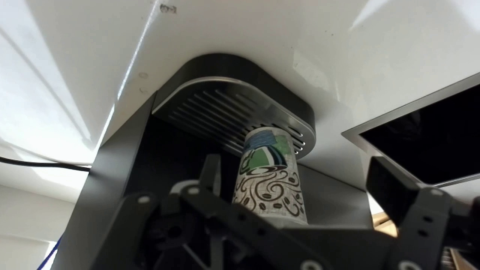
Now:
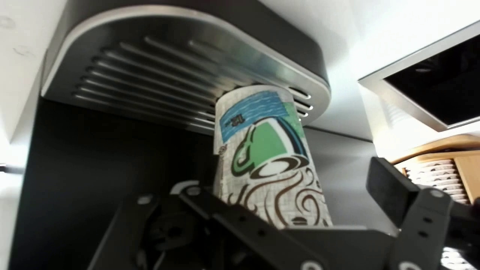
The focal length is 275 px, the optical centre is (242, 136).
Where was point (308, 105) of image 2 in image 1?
[302, 142]
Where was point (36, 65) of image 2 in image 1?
[145, 98]
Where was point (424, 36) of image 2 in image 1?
[380, 109]
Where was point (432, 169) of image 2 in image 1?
hidden
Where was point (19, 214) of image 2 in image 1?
[132, 171]
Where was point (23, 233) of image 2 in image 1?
[132, 181]
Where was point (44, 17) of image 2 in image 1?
[163, 74]
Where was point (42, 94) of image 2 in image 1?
[152, 113]
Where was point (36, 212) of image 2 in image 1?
[139, 172]
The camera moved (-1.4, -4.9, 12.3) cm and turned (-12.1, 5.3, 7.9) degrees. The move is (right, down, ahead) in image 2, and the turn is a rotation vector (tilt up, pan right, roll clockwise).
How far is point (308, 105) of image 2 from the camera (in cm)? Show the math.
In image 1: (302, 142)
Lens distortion: small
Without the rotation = (302, 142) rotated by (12.1, -5.3, -7.9) degrees = (273, 77)
Parallax in x = 273 − 308 = -35 px
Pixels from centre = 273 − 242 = 31 px
Depth = (focal length × move right − pixels from centre × move ahead) ÷ parallax = (275 × (-1.4) − 31 × 12.3) ÷ (-35) = (-385 − 381.3) ÷ (-35) = -766.3 ÷ (-35) = 21.9 cm
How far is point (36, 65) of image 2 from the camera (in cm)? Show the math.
In image 1: (145, 98)
Lens distortion: small
Without the rotation = (145, 98) rotated by (12.1, -5.3, -7.9) degrees = (101, 51)
Parallax in x = 101 − 36 = 65 px
Pixels from centre = 101 − 242 = -141 px
Depth = (focal length × move right − pixels from centre × move ahead) ÷ parallax = (275 × (-1.4) − (-141) × 12.3) ÷ 65 = (-385 − (-1734.3)) ÷ 65 = 1349.3 ÷ 65 = 20.8 cm
